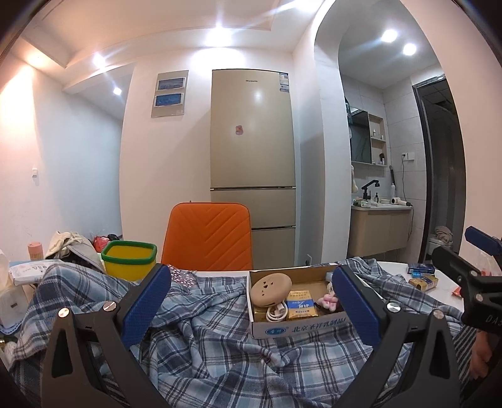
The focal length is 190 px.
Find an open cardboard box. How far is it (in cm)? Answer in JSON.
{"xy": [301, 328], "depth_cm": 24.9}
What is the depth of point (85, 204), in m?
2.169
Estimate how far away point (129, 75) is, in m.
1.528
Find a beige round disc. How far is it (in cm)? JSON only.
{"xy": [271, 290], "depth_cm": 31.2}
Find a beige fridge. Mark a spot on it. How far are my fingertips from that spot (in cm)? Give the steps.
Where the fingertips would meet: at (249, 259), depth ≈ 13.1 cm
Beige fridge: at (252, 150), depth ≈ 109.9 cm
Ahead = object depth - fingertip depth = 109.9 - 13.1 = 96.8 cm
Right of the fingertips ≈ 1.6 cm
Down from the fingertips ≈ -37.9 cm
Straight-line distance = √(ahead² + right² + down²) = √(96.8² + 1.6² + (-37.9)²) = 104.0 cm
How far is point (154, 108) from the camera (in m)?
1.437
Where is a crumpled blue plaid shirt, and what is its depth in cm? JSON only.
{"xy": [207, 339], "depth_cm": 22.9}
